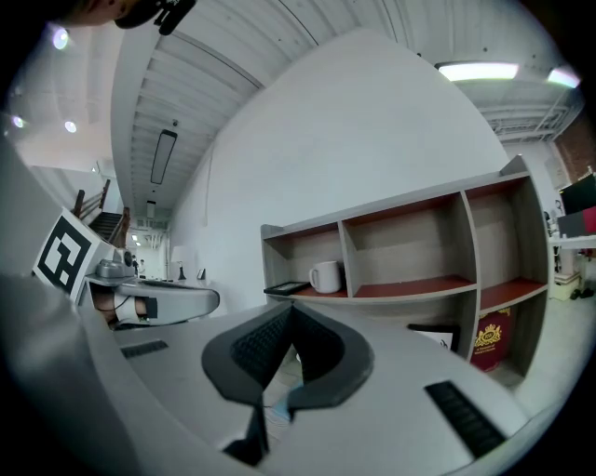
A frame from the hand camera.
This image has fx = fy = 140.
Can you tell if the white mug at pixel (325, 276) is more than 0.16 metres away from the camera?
yes
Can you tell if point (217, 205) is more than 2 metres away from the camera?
no
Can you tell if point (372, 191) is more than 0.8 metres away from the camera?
no
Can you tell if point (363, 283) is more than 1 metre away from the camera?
no
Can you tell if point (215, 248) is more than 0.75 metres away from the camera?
yes
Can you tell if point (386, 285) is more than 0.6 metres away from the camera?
no
